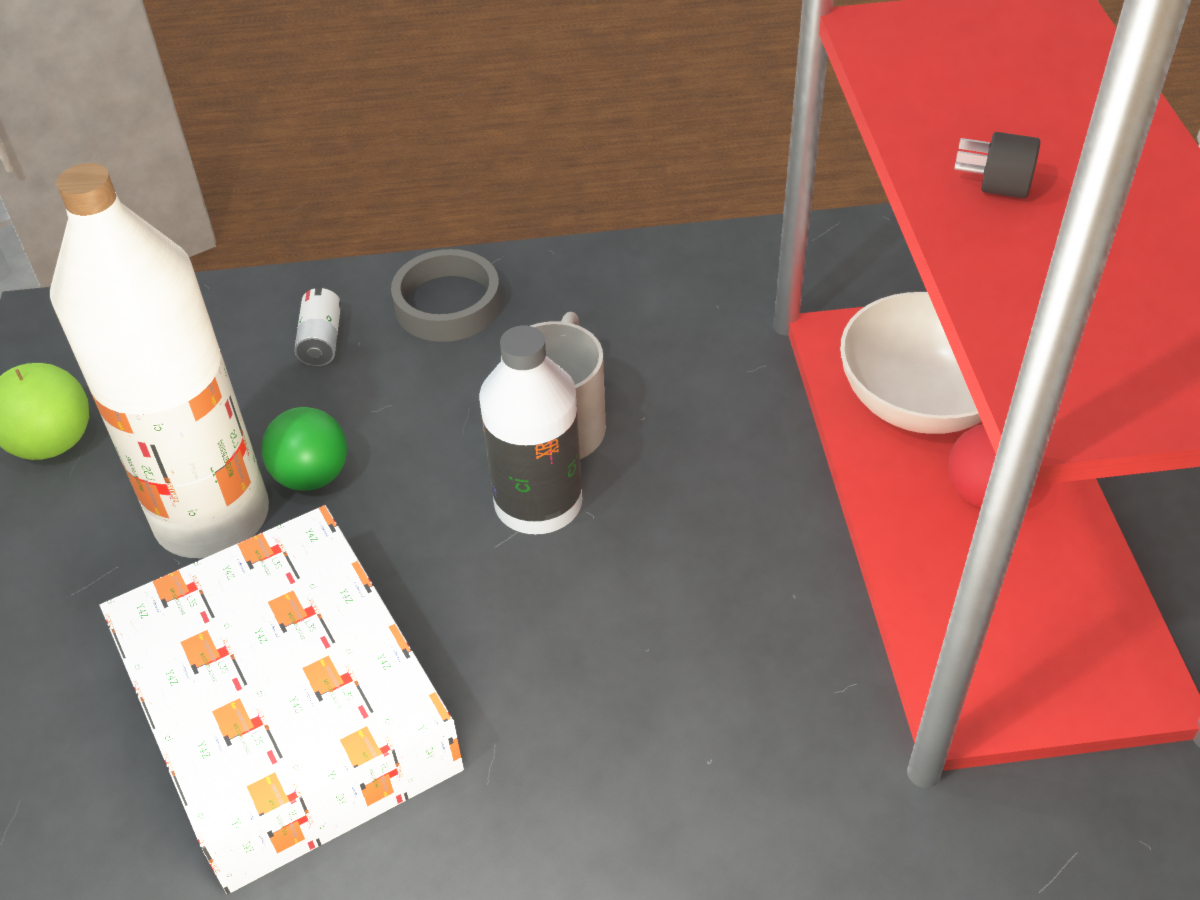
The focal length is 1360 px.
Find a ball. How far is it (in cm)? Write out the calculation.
Position in the image: (304, 448)
Opposite edges: (262, 449), (346, 449)
Size in the image = 346 - 262 = 84 px
Real size ~ 6.1 cm
Depth = focal length * real size / size in the image = 1360 * 6.1 / 84 = 98.8 cm
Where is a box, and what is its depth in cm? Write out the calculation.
Position in the image: (281, 695)
Opposite edges: (212, 555), (350, 829)
Size in the image = sqrt((350 - 212)**2 + (829 - 555)**2) = 307 px
Real size ~ 21.0 cm
Depth = focal length * real size / size in the image = 1360 * 21.0 / 307 = 93.0 cm
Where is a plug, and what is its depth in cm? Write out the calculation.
Position in the image: (1001, 163)
Opposite edges: (957, 156), (1034, 168)
Size in the image = sqrt((1034 - 957)**2 + (168 - 156)**2) = 78 px
Real size ~ 4.3 cm
Depth = focal length * real size / size in the image = 1360 * 4.3 / 78 = 75.0 cm
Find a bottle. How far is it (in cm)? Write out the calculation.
Position in the image: (531, 436)
Opposite edges: (484, 433), (577, 426)
Size in the image = sqrt((577 - 484)**2 + (433 - 426)**2) = 93 px
Real size ~ 6.5 cm
Depth = focal length * real size / size in the image = 1360 * 6.5 / 93 = 95.1 cm
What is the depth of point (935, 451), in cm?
103.6
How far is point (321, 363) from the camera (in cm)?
113.4
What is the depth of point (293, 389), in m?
1.12
